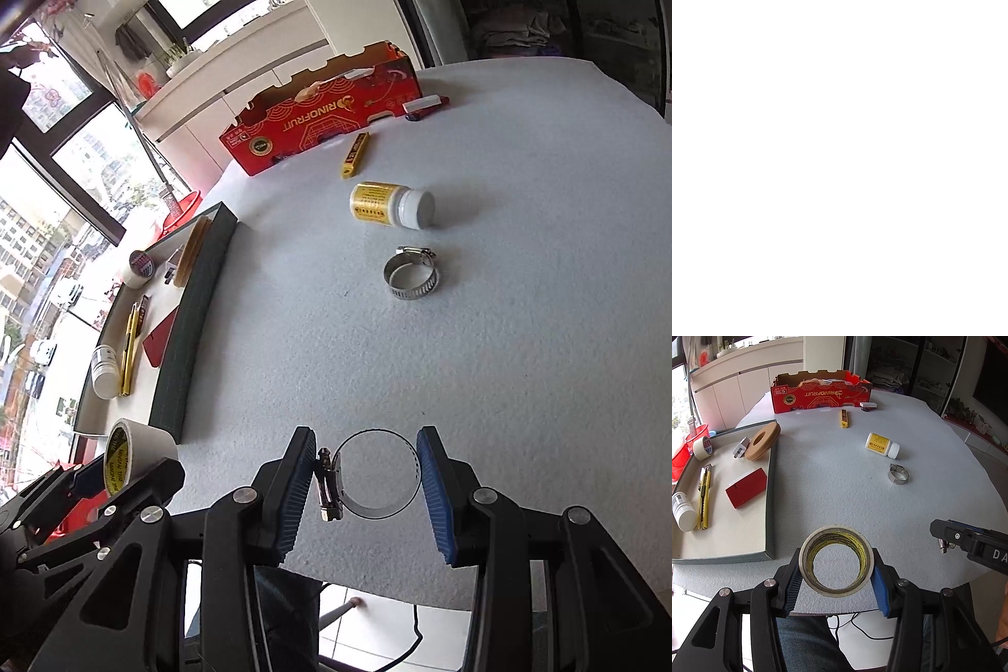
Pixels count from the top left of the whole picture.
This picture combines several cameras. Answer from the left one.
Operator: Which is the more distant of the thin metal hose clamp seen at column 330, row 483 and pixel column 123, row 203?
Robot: pixel column 123, row 203
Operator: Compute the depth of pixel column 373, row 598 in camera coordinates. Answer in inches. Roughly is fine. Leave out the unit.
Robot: 21
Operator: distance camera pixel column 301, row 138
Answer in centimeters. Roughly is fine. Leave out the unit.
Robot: 40
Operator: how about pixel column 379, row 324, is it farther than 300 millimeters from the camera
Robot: No
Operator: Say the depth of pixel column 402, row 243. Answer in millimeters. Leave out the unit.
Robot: 234
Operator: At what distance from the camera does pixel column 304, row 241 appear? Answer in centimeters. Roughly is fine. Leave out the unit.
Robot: 29
